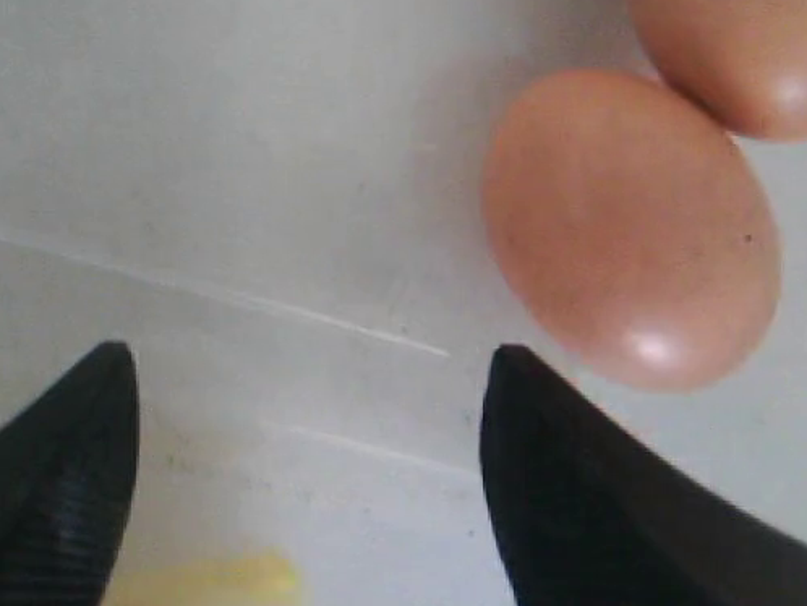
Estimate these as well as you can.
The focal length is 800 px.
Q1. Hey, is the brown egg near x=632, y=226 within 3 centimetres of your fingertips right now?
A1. No.

